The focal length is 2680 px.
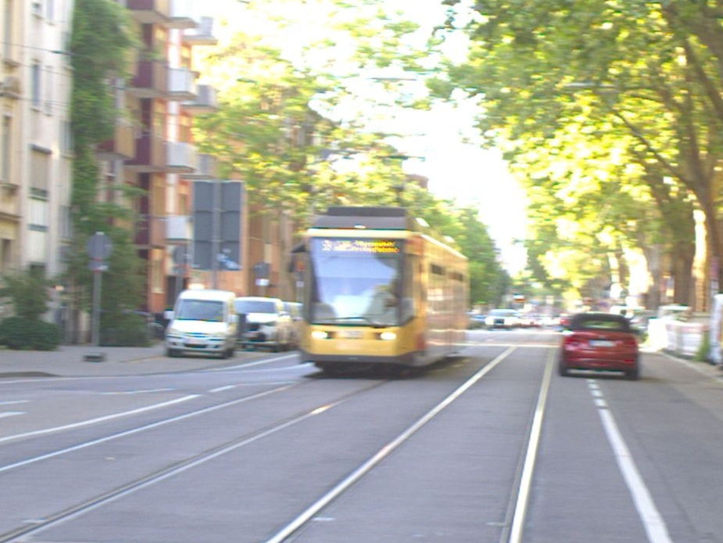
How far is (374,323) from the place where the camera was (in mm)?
53589

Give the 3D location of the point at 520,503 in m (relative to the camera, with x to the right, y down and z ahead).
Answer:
(1.25, 1.80, 20.99)

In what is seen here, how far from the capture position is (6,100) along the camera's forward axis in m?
71.5

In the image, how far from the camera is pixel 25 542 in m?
16.7

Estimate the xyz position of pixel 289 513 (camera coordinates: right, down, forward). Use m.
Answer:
(-0.52, 1.74, 19.38)

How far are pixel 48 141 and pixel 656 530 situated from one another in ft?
194

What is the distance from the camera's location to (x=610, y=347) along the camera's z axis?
57.6 m

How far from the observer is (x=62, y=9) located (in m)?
78.8

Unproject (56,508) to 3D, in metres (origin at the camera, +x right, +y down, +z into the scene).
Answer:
(-2.20, 1.70, 19.33)

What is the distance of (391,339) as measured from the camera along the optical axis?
53381mm

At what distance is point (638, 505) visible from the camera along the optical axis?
20.8m

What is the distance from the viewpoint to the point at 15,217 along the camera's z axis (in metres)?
72.7

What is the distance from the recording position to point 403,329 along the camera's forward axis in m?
53.5
